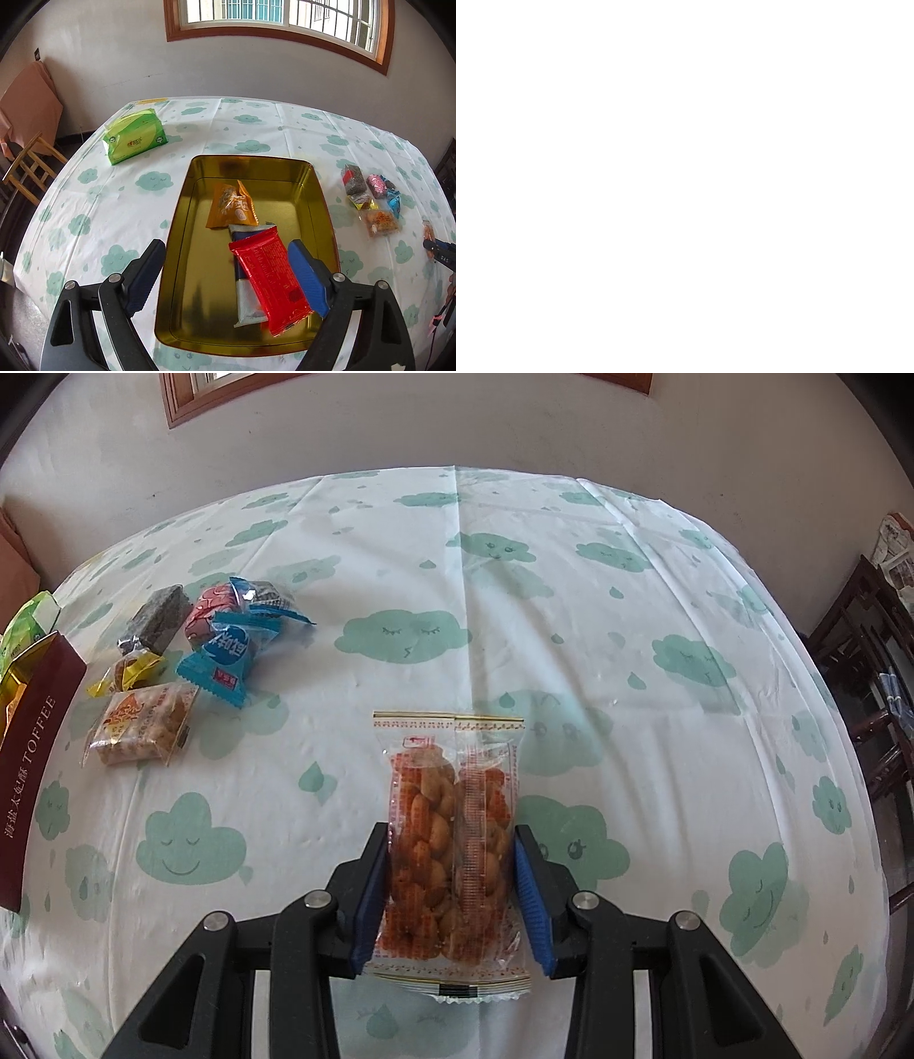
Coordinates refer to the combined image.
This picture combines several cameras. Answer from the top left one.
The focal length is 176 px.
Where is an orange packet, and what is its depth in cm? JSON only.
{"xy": [232, 207], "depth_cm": 21.6}
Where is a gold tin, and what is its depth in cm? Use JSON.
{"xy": [182, 257], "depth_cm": 20.0}
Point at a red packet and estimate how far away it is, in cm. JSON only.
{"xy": [268, 283], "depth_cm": 15.5}
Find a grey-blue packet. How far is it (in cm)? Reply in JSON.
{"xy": [246, 297], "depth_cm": 15.7}
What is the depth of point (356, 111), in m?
0.94
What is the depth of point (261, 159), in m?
0.24
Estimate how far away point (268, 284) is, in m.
0.15
